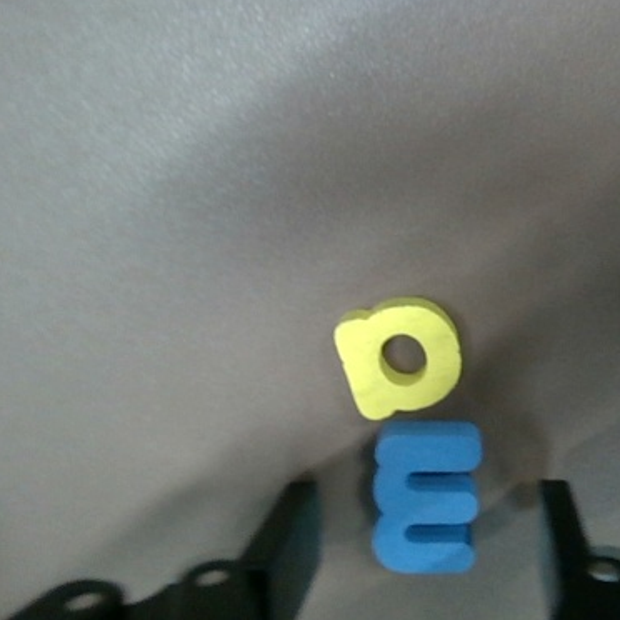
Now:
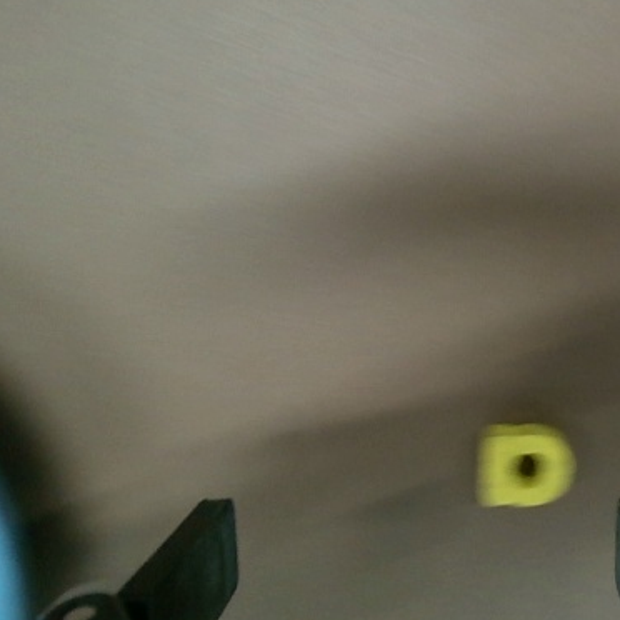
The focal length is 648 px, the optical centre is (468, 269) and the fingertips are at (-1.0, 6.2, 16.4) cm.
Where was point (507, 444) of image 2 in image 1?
[361, 330]
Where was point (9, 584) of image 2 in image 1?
out of view
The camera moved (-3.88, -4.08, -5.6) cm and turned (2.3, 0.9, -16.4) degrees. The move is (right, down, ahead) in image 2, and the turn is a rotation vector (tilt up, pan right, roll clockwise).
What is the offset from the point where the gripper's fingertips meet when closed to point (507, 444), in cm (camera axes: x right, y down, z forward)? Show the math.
Match in image 1: (361, 330)
Lens distortion: small
Without the rotation = (361, 330) rotated by (-2.3, -0.9, 16.4) degrees = (334, 322)
Disparity in x = 334 - 507 = -173 px
Pixels from centre = 334 - 468 = -134 px
Depth = (focal length * move right - pixels from centre * move ahead) / disparity = (648 * (-3.88) - (-134) * (-5.6)) / (-173) = (-2514.24 - 750.4) / (-173) = -3264.64 / (-173) = 18.9 cm
Right of the camera = (x - centre x) * depth / focal length = (507 - 468) * 18.9 / 648 = 1.1 cm
Down from the camera = (y - centre y) * depth / focal length = (444 - 269) * 18.9 / 648 = 5.1 cm
From the fingertips = (right, down, depth) - fingertips = (1.1, 5.1, 18.9) - (-1.0, 6.2, 16.4) = (2.1, -1.1, 2.5) cm
Would closing now pinch that exact spot? no
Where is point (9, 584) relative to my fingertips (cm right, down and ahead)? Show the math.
Match in image 1: out of view, so can't triangulate
Estimated depth ≈ 17.1 cm
Right of the camera ≈ -12.3 cm
Down from the camera ≈ 8.4 cm
From the fingertips = (right, down, depth) - fingertips = (-12.3, 8.4, 17.1) - (-1.0, 6.2, 16.4) = (-11.3, 2.2, 0.7) cm
Would closing now pinch that exact spot? no
